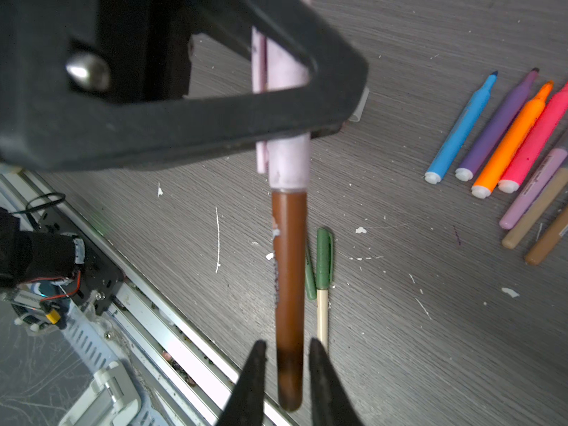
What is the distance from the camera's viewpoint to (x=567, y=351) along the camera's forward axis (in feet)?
0.613

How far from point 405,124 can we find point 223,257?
0.256 m

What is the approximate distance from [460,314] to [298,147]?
0.238m

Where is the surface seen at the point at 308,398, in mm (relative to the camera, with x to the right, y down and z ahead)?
(7, 47, 64)

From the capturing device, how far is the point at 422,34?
0.273m

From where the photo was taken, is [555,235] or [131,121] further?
[555,235]

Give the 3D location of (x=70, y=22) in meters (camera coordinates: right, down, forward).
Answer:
(-0.042, -0.035, 0.049)

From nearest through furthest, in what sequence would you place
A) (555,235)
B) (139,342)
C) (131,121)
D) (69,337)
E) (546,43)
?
1. (131,121)
2. (555,235)
3. (546,43)
4. (139,342)
5. (69,337)

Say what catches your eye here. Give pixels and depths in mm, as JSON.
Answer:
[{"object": "brown pen", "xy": [290, 276], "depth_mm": 75}, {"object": "pale pink pen cap", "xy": [288, 162], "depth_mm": 70}, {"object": "green cap", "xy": [324, 258], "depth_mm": 250}]

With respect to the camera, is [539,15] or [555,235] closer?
[555,235]

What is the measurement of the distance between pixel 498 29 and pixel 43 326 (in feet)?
2.217

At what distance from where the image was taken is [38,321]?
0.353 m

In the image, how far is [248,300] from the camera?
277 millimetres

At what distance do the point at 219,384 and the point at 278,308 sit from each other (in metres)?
0.253

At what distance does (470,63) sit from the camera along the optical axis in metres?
0.251

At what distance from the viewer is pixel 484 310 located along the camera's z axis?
208mm

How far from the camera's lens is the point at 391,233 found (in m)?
0.244

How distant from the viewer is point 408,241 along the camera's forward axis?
0.237m
